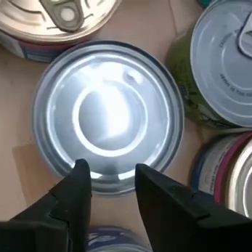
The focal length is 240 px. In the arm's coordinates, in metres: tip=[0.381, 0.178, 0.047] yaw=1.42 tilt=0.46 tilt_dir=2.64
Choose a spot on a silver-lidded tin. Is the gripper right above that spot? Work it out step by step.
Silver-lidded tin: pixel (108, 115)
Where the gripper would land: (108, 170)
Gap right in the image ≈ 0.000 m
Gap up in the image ≈ 0.029 m
Image right, in the arm's axes = (cos(yaw), sin(yaw)) = (cos(1.42), sin(1.42)) = (0.150, 0.989)
Image up, in the arm's axes = (-sin(yaw), cos(yaw)) = (-0.989, 0.150)
Move = gap right · image right + gap up · image up = 0.000 · (0.150, 0.989) + 0.029 · (-0.989, 0.150) = (-0.029, 0.004) m
Goal = tip + move = (0.381, 0.178) + (-0.029, 0.004) = (0.352, 0.182) m
Distance to move = √((-0.029)² + 0.004²) = 0.029 m
Lined up (within 0.02 m)? 0.029 ≥ 0.02, so no
